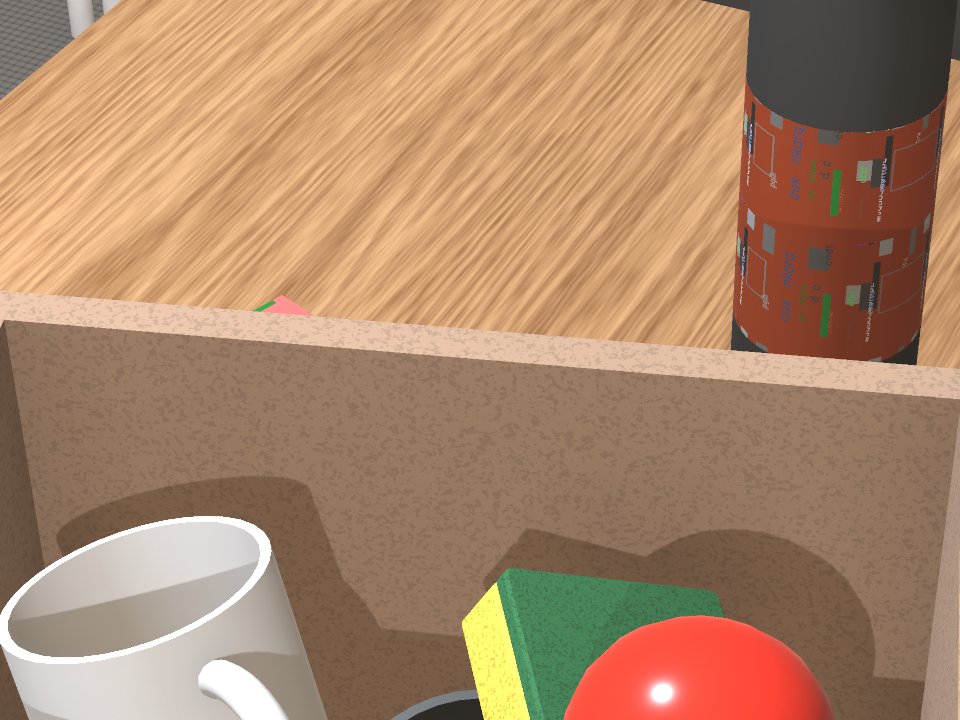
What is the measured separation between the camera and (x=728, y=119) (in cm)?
122.2

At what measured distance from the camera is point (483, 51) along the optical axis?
1.275 meters

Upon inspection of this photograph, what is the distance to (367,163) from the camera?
1197 mm

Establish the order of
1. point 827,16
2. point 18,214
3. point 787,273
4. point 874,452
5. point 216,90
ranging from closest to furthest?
point 874,452 < point 827,16 < point 787,273 < point 18,214 < point 216,90

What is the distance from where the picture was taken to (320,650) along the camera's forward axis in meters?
0.800

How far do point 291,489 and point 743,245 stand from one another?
0.302 meters

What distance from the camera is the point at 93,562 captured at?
2.322ft

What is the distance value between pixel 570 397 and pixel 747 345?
0.313 metres

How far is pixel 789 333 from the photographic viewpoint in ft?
3.283

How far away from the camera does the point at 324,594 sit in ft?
2.575

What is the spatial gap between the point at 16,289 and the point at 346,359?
0.431 meters

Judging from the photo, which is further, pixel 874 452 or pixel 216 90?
pixel 216 90

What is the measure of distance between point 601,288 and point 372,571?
36.4 centimetres

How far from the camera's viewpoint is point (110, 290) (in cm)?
112.1

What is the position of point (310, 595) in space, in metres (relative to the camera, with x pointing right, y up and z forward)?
(-0.052, -0.072, 0.786)

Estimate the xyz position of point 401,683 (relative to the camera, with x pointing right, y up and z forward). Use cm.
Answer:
(-2.5, -10.2, 80.4)

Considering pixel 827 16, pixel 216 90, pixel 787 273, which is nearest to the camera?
pixel 827 16

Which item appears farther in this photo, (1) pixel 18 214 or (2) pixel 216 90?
(2) pixel 216 90

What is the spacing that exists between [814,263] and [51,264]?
1.172ft

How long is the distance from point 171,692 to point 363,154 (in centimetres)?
58.5

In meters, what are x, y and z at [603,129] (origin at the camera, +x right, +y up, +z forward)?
(0.059, 0.110, 1.217)

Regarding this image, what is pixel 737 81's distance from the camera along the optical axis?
124.9 centimetres

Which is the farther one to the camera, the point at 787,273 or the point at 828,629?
the point at 787,273
